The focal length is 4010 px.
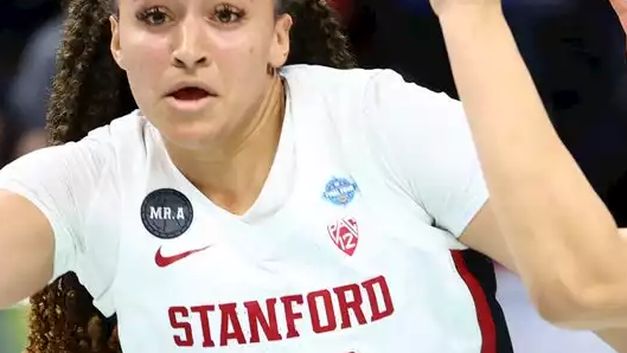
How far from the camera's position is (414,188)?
6796mm

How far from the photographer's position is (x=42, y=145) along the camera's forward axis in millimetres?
12624

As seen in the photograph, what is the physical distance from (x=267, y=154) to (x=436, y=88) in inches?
313

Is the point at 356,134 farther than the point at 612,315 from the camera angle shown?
Yes

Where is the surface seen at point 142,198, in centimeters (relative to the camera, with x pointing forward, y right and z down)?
(691, -29, 4)

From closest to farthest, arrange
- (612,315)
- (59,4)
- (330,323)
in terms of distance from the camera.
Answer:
(612,315)
(330,323)
(59,4)

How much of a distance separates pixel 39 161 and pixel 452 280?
0.75 m

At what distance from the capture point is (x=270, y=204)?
6.79 m

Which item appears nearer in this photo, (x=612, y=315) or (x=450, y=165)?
(x=612, y=315)

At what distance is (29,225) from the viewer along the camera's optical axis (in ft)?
22.2

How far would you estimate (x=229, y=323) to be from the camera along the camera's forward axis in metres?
6.65

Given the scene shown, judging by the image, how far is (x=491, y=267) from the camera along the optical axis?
6982 mm

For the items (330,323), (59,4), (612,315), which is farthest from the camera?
(59,4)

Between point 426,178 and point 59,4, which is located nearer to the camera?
point 426,178

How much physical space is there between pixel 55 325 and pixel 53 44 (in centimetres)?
707

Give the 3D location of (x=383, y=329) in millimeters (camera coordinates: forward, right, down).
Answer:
(6667, 116, 255)

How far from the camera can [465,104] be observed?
5.68 metres

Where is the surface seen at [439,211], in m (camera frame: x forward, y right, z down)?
(6.78, 0.21, 0.06)

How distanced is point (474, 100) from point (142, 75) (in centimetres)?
131

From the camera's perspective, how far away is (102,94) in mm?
7701

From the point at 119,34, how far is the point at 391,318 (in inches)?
29.8

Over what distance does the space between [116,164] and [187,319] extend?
1.50 feet

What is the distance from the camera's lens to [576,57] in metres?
15.9
